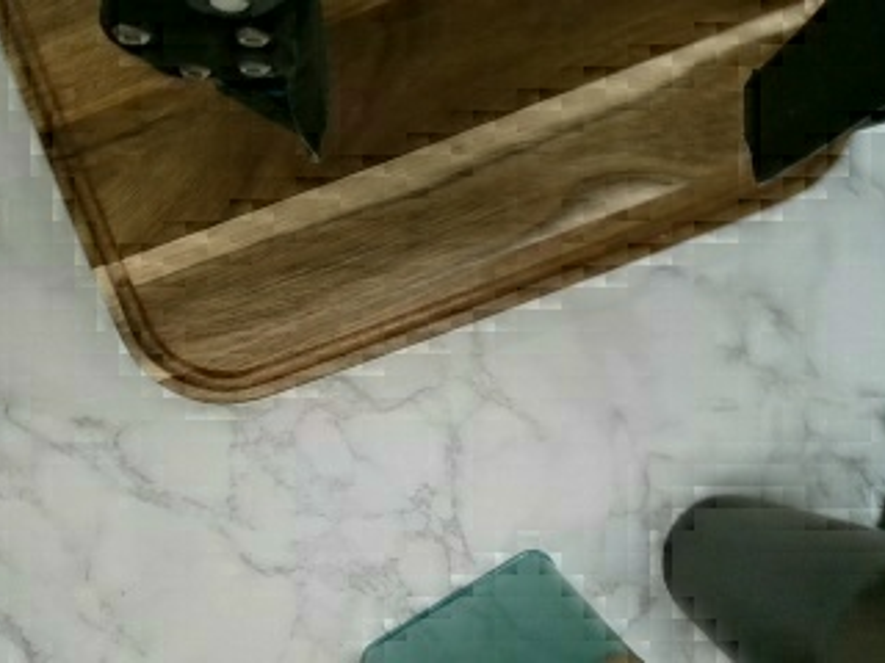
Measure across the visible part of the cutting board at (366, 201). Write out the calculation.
Real size ≈ 35.3 cm
Endpoints: (67, 201), (778, 201)
Size in pixels = 778 − 67 = 711 px
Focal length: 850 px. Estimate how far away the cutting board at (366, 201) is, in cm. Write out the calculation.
Depth = focal length × real size / size in pixels = 850 × 35.3 / 711 = 42.2 cm
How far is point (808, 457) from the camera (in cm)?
44.1
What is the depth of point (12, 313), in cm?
43.6
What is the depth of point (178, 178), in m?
0.421
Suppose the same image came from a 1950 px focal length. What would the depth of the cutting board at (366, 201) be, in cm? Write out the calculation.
Depth = focal length × real size / size in pixels = 1950 × 35.3 / 711 = 96.8 cm
